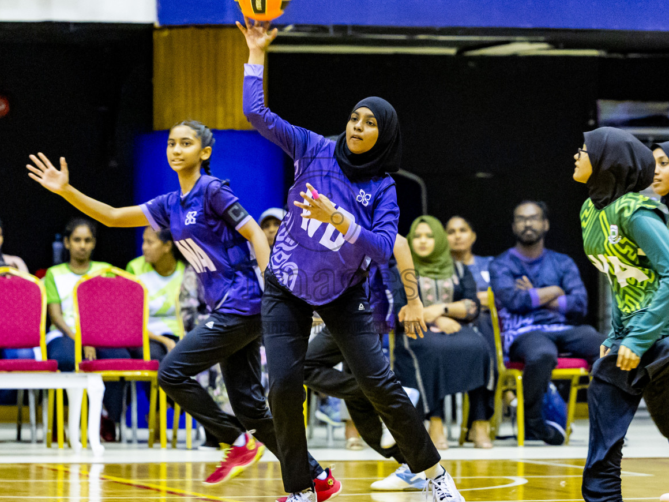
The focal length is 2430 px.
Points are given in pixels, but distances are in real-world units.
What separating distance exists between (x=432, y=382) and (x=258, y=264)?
5.58 metres

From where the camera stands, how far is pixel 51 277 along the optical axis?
19013 mm

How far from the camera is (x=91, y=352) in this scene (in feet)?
58.3

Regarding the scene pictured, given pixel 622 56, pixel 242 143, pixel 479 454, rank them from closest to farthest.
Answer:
pixel 479 454 → pixel 242 143 → pixel 622 56

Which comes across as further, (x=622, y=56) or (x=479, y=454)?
(x=622, y=56)

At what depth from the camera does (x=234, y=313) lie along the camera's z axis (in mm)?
11500

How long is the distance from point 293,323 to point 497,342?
8.36 metres

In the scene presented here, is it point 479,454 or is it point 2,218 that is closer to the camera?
point 479,454

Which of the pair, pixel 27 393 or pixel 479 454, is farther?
pixel 27 393

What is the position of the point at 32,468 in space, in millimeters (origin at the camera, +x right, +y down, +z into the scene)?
(-1771, 1272, 14250)

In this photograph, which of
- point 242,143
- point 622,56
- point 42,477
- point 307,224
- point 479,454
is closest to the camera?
point 307,224

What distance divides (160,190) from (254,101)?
10.1m

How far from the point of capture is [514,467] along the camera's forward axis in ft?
47.9

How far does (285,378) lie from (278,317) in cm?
24

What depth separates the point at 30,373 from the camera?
54.1ft

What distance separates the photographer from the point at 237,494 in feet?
39.0

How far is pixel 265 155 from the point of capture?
19.7 meters

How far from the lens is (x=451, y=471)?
14019 millimetres

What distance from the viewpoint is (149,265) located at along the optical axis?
1926cm

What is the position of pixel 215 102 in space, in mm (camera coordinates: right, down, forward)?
(-963, -1201, 19668)

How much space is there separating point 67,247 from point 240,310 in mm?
8430

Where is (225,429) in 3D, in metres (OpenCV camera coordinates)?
(-0.55, 0.89, 12.16)

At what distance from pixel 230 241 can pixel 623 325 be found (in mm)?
2720
